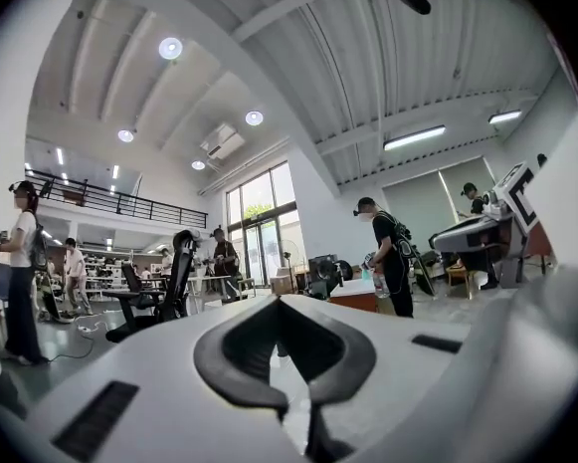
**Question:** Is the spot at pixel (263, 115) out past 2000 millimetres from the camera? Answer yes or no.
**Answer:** Yes

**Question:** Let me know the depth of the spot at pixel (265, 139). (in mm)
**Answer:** 4943 millimetres

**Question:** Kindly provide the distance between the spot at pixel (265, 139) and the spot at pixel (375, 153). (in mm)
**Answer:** 3929 millimetres

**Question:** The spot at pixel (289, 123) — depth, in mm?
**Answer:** 1522 millimetres

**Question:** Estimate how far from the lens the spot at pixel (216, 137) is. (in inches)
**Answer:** 161.7 inches

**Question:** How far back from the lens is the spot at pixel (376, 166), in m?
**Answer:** 3.270 metres

